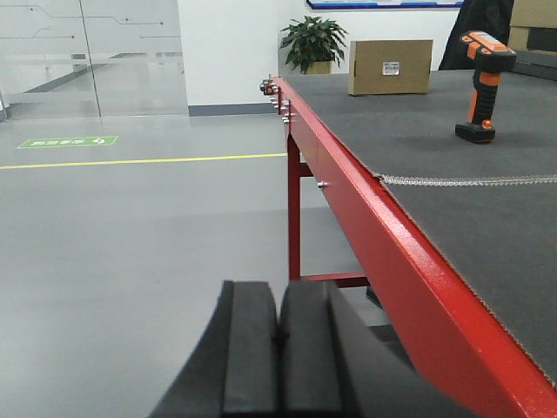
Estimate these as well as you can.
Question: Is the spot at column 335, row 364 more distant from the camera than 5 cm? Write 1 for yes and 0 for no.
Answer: 1

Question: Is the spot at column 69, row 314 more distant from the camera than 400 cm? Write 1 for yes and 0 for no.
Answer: 0

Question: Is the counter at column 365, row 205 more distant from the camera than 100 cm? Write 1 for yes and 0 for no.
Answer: 0

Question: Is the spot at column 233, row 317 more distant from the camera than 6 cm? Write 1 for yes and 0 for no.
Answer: 1

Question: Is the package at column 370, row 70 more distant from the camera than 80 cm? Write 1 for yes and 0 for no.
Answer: 1

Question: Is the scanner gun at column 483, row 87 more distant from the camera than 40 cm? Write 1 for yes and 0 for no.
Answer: 1

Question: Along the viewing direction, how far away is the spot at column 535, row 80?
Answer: 146.4 cm

